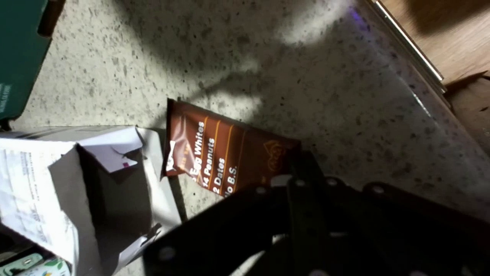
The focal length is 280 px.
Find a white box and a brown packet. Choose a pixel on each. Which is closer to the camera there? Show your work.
White box: at (41, 177), depth ~ 26.6 cm
Brown packet: at (230, 154), depth ~ 18.1 cm
Comparison: 18.1 < 26.6
Answer: brown packet
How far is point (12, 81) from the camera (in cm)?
34.4
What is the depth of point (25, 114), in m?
0.41
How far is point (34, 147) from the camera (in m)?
0.26
